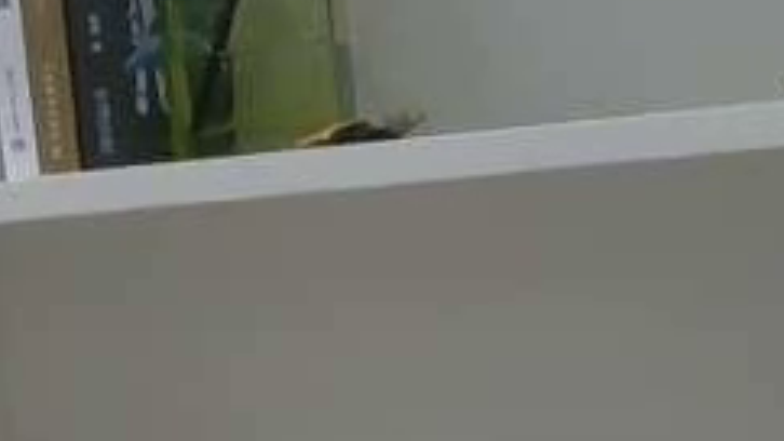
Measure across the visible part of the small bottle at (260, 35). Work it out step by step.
Real size ~ 9.3 cm
Edge pixels: (163, 44), (344, 29)
Size in pixels = sqrt((344 - 163)**2 + (44 - 29)**2) = 182 px
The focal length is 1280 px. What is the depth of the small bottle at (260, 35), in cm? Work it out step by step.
Depth = focal length * real size / size in pixels = 1280 * 9.3 / 182 = 65.4 cm
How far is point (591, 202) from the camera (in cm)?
74.4
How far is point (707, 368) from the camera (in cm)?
74.0
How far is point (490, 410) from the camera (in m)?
0.762
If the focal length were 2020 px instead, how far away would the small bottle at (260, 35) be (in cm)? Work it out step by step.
Depth = focal length * real size / size in pixels = 2020 * 9.3 / 182 = 103.2 cm
